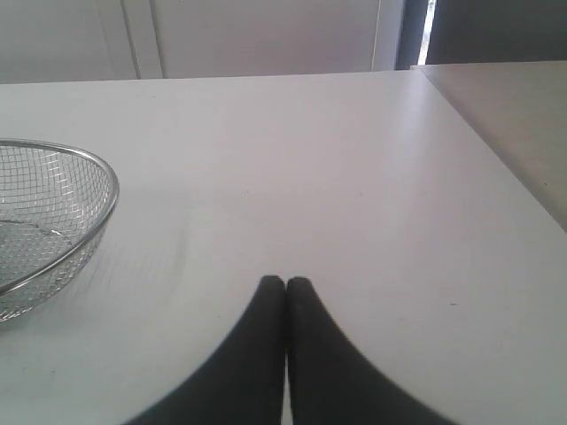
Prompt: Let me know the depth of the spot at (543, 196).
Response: 43.9 cm

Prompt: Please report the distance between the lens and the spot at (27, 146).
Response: 39.9 cm

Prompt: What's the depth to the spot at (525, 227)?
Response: 39.0 cm

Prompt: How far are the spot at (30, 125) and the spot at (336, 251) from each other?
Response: 45.3 cm

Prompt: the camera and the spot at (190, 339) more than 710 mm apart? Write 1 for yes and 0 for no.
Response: 0

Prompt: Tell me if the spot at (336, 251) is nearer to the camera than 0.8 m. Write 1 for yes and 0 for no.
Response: 1

